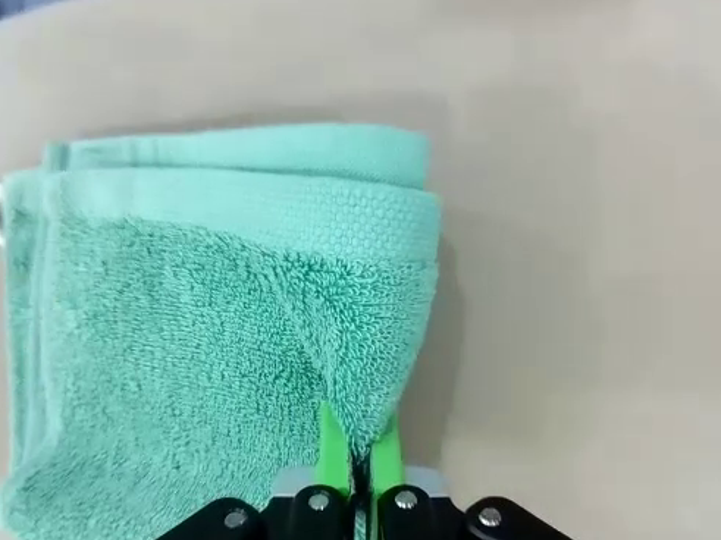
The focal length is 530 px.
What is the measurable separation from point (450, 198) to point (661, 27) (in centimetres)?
11.4

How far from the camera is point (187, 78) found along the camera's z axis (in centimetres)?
19.5

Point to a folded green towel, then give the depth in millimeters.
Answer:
(222,347), 148 millimeters

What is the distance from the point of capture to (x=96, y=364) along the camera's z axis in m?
0.157

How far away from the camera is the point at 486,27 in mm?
181

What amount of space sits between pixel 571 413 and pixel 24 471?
0.200 metres

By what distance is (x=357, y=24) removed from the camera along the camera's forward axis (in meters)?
0.187

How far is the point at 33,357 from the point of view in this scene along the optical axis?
163 mm

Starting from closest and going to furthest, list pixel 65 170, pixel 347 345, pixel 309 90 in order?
pixel 347 345 < pixel 65 170 < pixel 309 90

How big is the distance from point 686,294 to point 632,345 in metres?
0.029

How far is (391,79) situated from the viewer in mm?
186

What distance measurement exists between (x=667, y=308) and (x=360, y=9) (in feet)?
0.524

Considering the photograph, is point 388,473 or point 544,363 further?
point 544,363

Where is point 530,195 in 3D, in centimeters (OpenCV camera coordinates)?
(6.0, -2.6, 17.9)

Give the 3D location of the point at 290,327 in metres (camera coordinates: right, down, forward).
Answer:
(-0.019, 0.016, 0.142)

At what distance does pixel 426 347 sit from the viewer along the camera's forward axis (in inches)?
7.27

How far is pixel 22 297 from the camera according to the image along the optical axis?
166 mm

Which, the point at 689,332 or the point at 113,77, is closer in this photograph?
the point at 689,332
